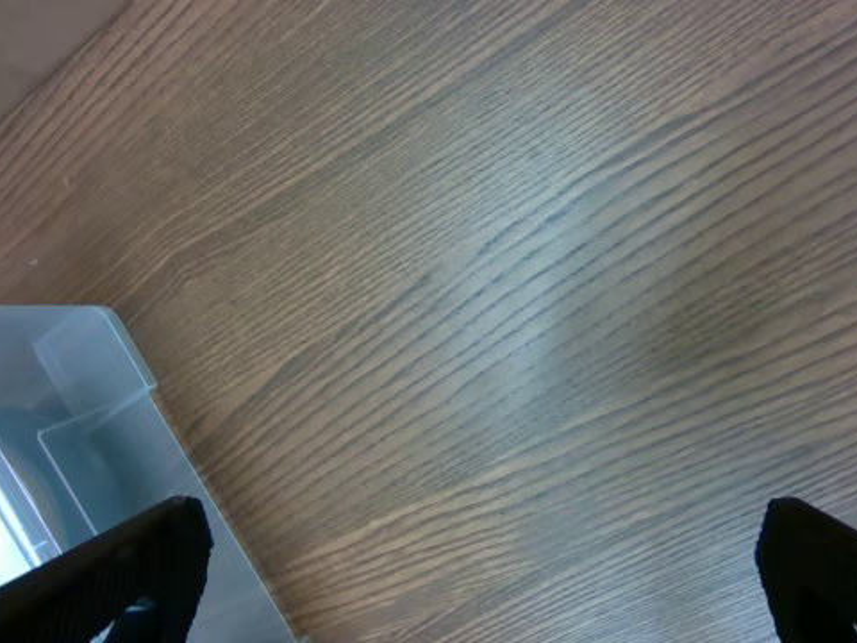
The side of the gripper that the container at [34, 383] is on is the left.
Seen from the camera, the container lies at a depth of 35.9 cm.
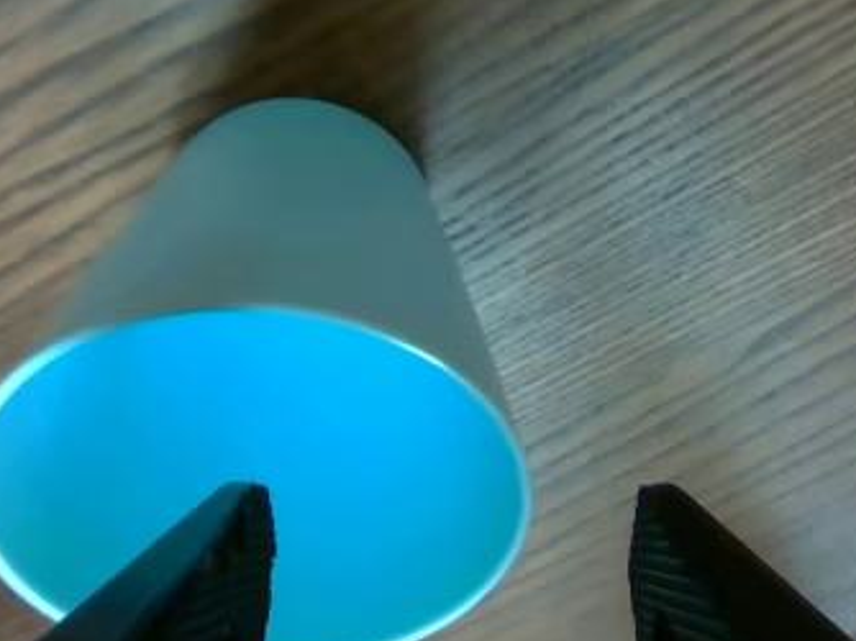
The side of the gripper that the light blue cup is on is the left.
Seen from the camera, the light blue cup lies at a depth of 18.0 cm.
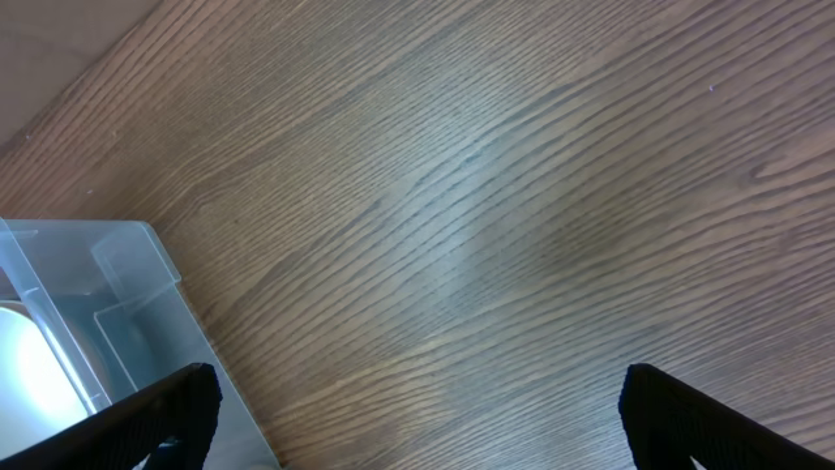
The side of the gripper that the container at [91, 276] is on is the left.
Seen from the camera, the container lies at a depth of 36.2 cm.
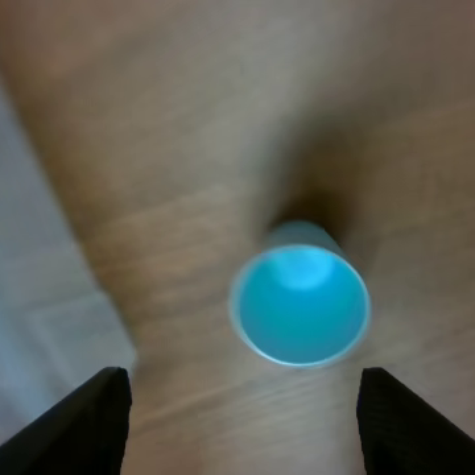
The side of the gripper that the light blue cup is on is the right.
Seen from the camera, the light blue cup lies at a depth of 30.2 cm.
